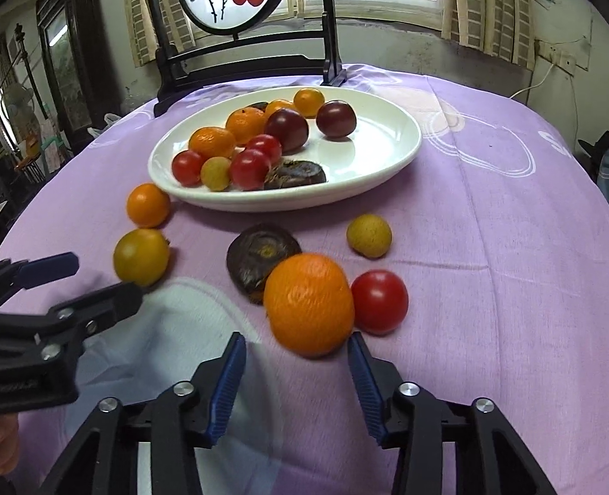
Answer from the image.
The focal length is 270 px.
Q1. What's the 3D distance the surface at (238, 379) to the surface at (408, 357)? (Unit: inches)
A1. around 3.2 inches

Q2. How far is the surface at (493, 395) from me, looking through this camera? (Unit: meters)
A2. around 0.093 meters

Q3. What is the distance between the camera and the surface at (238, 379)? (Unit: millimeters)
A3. around 95 millimeters

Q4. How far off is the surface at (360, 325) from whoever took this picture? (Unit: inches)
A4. around 4.8 inches

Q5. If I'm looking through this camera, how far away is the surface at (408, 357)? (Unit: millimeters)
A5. around 116 millimeters

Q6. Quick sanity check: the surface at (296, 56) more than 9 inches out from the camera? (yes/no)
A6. yes

